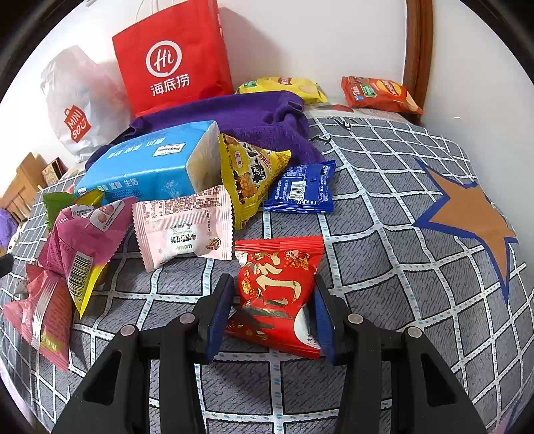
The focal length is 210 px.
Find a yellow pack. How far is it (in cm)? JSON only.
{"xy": [249, 168], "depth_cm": 14.5}
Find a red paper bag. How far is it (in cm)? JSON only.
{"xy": [179, 77], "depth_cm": 29.9}
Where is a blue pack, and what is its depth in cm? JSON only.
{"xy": [301, 190], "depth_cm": 15.9}
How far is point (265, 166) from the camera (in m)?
0.15
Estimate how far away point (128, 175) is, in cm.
13.2
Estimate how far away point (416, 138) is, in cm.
25.0
